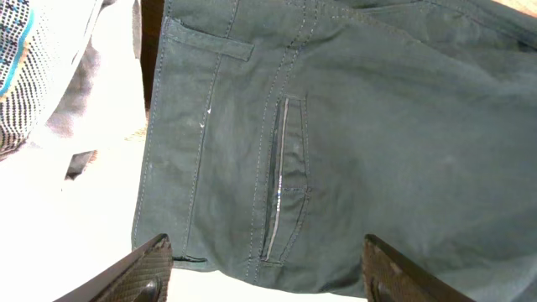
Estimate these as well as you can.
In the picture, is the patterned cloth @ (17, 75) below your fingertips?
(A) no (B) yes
(A)

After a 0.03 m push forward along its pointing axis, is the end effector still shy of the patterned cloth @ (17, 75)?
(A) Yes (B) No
(A)

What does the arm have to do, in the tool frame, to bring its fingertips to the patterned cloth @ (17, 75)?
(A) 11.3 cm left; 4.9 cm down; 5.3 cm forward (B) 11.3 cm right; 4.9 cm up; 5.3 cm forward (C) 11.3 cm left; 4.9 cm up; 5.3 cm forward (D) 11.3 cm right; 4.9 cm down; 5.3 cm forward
(C)

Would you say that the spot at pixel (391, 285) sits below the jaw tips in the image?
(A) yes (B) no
(A)

